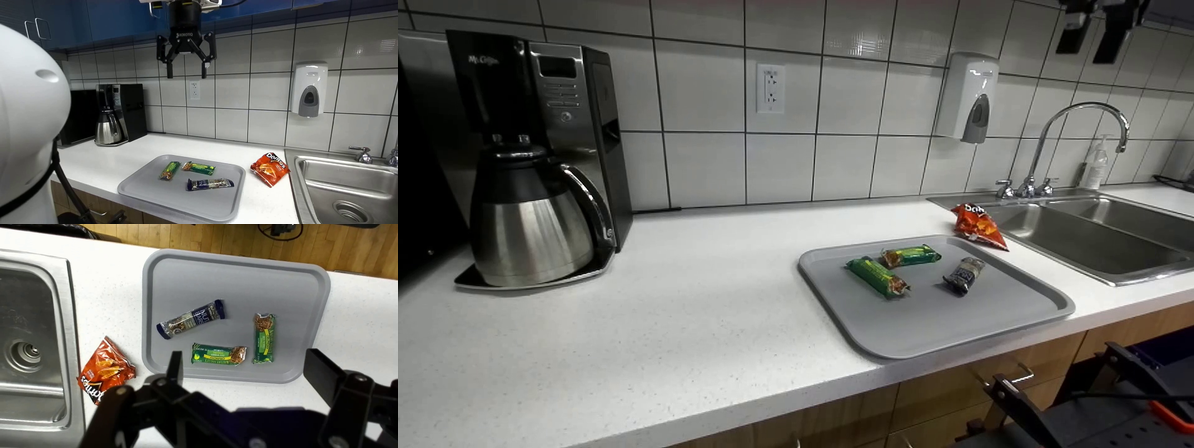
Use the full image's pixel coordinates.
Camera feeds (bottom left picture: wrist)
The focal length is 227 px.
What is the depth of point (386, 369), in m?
0.61
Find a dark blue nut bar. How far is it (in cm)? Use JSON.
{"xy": [192, 318], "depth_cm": 51.6}
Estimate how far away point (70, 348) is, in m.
0.55
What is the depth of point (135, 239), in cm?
128.6
